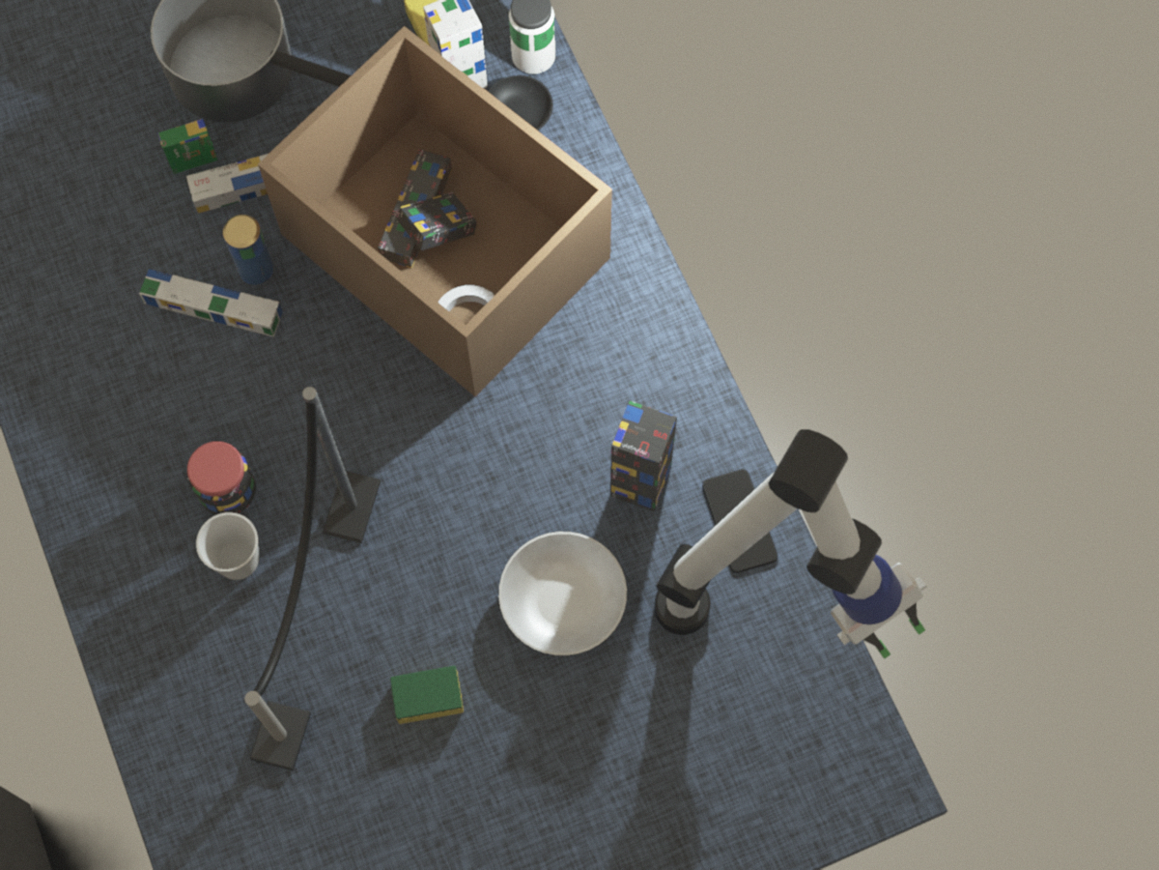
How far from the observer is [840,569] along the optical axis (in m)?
2.031

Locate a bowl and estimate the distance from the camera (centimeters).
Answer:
(562,593), 267.8 centimeters

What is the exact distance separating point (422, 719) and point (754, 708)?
458 millimetres

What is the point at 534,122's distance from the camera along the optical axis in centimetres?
294.1

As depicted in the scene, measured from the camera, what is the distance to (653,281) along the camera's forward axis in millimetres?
2850

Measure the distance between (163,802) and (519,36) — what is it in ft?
4.056

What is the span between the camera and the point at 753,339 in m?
3.831

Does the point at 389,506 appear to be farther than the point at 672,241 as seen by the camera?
No

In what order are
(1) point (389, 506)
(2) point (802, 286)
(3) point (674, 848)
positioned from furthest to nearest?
(2) point (802, 286) → (1) point (389, 506) → (3) point (674, 848)

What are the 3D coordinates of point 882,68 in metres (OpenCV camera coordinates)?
(0.645, -0.780, 4.049)

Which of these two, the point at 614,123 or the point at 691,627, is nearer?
the point at 691,627

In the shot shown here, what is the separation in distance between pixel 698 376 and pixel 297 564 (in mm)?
679

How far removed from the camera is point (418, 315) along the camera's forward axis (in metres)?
2.671

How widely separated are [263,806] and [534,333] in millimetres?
783

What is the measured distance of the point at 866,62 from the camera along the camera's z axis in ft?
13.301

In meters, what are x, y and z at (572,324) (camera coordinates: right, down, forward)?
(-0.011, -0.164, 2.827)

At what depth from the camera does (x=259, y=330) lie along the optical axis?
110.71 inches

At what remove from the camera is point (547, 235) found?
287.5 centimetres
